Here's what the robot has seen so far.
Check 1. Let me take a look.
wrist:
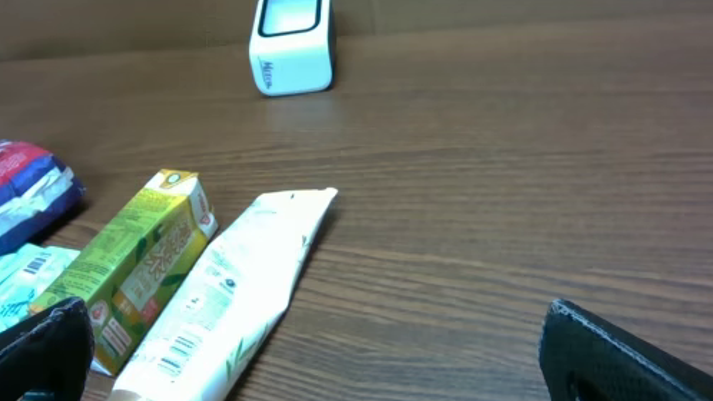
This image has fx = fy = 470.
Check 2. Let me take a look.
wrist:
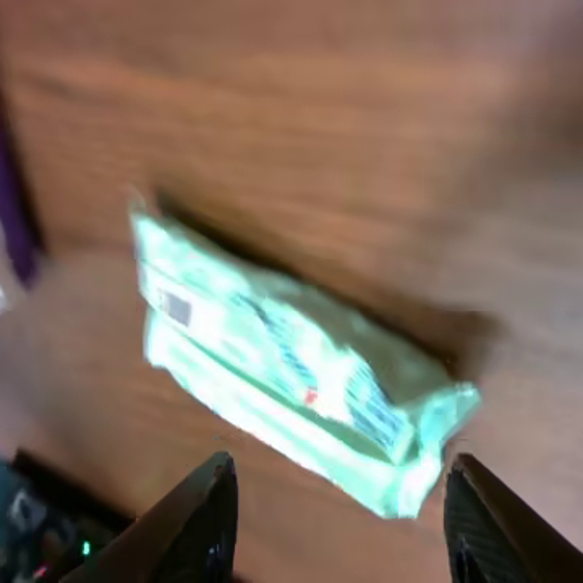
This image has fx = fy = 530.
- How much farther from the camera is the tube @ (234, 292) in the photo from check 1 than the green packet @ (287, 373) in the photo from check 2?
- 0.12 m
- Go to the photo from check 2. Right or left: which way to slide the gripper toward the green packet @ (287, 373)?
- left
